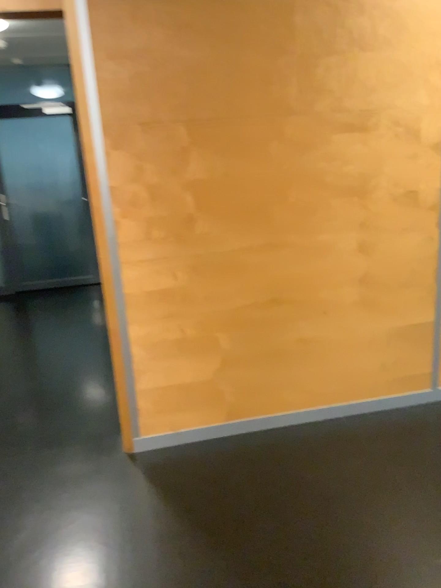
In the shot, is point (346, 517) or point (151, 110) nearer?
point (346, 517)

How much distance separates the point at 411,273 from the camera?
2572 millimetres

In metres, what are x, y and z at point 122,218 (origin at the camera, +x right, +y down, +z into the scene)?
(-0.43, -0.31, 2.17)

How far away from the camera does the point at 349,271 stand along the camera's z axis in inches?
97.4

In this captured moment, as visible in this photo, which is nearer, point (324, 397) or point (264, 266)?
point (264, 266)

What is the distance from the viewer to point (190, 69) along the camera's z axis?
6.80 feet

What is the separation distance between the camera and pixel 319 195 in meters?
2.34

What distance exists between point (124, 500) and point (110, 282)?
3.10 ft

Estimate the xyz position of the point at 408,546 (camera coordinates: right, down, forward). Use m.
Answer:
(0.67, 0.92, 1.74)

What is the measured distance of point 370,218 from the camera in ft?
7.95

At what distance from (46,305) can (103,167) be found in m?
3.11

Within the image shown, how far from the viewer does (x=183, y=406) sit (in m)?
2.47

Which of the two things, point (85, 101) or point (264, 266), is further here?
point (264, 266)

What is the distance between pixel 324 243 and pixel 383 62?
2.84 ft

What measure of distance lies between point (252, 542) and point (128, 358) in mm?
973

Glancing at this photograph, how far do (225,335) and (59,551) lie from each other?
1.14 m

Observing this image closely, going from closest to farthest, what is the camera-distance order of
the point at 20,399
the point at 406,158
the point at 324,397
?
the point at 406,158
the point at 324,397
the point at 20,399

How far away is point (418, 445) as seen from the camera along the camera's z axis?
7.57 feet

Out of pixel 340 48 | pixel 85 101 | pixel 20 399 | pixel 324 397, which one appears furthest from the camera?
pixel 20 399

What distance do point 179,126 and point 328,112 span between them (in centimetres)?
69

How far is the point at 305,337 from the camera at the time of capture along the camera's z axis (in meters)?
2.52

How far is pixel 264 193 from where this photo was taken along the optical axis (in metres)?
2.28

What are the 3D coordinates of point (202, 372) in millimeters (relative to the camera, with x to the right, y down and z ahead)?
(-87, 422, 2441)
